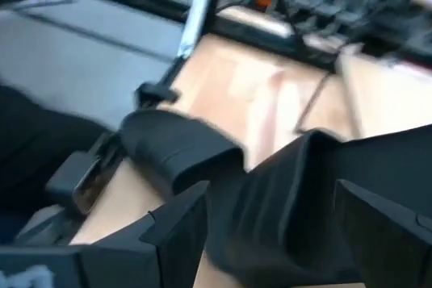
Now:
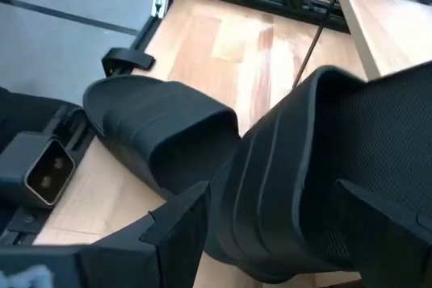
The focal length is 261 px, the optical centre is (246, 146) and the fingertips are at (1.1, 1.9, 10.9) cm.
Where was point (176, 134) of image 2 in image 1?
[195, 165]
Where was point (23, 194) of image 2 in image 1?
[69, 203]
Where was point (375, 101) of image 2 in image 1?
[353, 156]
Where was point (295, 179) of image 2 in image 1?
[284, 206]
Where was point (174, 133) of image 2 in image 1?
[193, 164]
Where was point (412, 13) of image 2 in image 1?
[400, 80]
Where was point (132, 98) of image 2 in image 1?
[160, 130]
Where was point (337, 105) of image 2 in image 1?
[323, 155]
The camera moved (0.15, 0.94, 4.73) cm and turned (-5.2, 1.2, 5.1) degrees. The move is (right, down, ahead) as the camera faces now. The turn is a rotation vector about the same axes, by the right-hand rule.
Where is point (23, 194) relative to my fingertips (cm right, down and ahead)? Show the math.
Match in image 1: (69, 203)
Lens distortion: small
Without the rotation = (69, 203) rotated by (5.2, -1.2, -5.1) degrees = (69, 195)
Disparity in x = 69 - 23 = 46 px
Pixels from centre = 69 - 246 = -177 px
Depth = (focal length × move right - pixels from centre × move ahead) / disparity = (261 × 0.15 - (-177) × 4.73) / 46 = (39.15 - (-837.21)) / 46 = 876.36 / 46 = 19.1 cm
Right of the camera ≈ -16.6 cm
Down from the camera ≈ 3.6 cm
From the fingertips = (right, down, depth) - fingertips = (-16.6, 3.6, 19.1) - (1.1, 1.9, 10.9) = (-17.7, 1.7, 8.2) cm
Between the fingers? no
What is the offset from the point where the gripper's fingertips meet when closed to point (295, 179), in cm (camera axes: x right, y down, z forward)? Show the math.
Match in image 1: (284, 206)
Lens distortion: small
Without the rotation = (284, 206) rotated by (5.2, -1.2, -5.1) degrees = (282, 178)
Disparity in x = 282 - 295 = -13 px
Pixels from centre = 282 - 246 = 36 px
Depth = (focal length × move right - pixels from centre × move ahead) / disparity = (261 × 0.15 - 36 × 4.73) / (-13) = (39.15 - 170.28) / (-13) = -131.13 / (-13) = 10.1 cm
Right of the camera = (x - centre x) × depth / focal length = (295 - 246) × 10.1 / 261 = 1.9 cm
Down from the camera = (y - centre y) × depth / focal length = (179 - 146) × 10.1 / 261 = 1.3 cm
From the fingertips = (right, down, depth) - fingertips = (1.9, 1.3, 10.1) - (1.1, 1.9, 10.9) = (0.8, -0.6, -0.8) cm
Between the fingers? yes
